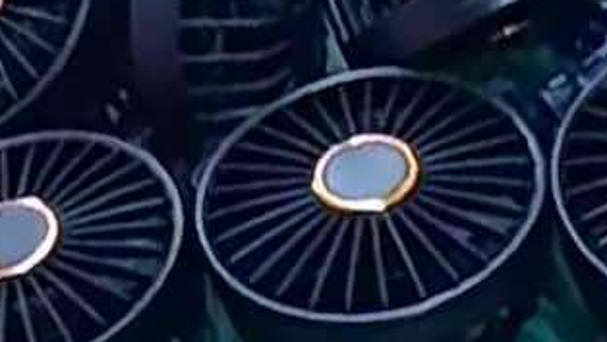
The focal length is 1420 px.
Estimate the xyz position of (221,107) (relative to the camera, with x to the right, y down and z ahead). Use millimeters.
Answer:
(-22, -17, 386)

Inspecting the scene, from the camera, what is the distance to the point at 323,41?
1.298ft

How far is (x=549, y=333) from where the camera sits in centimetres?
36.0

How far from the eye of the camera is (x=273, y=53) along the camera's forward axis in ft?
1.27

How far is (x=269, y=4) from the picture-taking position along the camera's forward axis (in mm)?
387

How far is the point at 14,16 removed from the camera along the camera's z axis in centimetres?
42.3

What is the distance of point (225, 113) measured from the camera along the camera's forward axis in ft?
1.27

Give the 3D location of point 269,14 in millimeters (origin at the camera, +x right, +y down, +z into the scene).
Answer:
(-9, -42, 387)

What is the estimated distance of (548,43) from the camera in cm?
45.2

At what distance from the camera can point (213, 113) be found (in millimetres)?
386

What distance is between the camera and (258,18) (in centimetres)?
38.4

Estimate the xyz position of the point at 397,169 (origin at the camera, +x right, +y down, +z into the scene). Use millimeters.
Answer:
(23, 0, 350)
